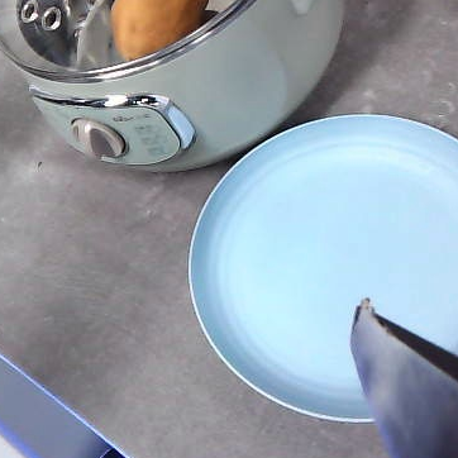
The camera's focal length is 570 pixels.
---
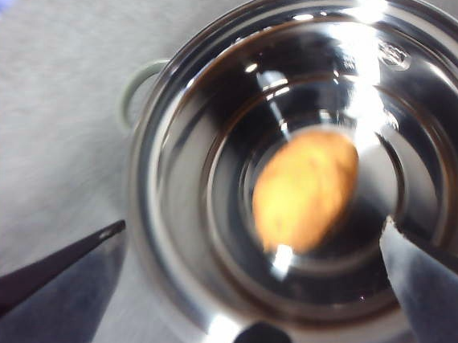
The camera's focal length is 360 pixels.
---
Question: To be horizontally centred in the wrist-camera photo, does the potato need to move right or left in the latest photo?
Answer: left

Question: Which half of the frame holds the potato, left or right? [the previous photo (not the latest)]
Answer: left

